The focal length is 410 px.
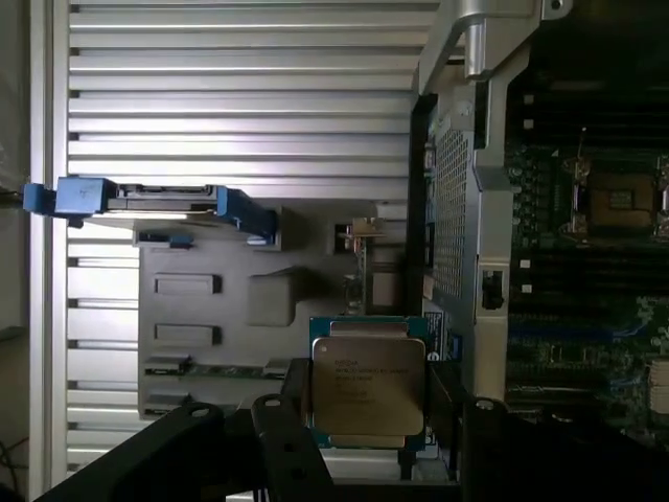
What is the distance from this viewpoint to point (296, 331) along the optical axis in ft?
1.226

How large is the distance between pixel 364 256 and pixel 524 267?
0.143 meters

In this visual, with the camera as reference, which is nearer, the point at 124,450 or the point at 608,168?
the point at 124,450

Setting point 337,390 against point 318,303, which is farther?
point 318,303

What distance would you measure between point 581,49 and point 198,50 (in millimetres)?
319

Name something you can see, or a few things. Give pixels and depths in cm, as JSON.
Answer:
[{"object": "cpu", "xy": [368, 382], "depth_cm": 14.0}]

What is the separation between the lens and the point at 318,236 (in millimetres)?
372

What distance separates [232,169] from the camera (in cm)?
38.3

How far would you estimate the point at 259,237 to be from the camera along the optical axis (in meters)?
0.357

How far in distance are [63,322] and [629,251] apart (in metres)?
0.521

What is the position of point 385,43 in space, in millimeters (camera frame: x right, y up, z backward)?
(47, 195, -374)

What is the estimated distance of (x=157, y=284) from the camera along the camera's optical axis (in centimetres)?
37.1

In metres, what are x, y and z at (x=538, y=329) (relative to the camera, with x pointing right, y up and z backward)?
(0.178, -0.064, -0.355)

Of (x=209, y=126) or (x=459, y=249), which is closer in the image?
(x=459, y=249)

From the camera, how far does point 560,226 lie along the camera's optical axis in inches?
13.91

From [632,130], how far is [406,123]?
192mm

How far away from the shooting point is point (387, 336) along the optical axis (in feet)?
0.465

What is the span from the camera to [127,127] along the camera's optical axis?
0.387 metres
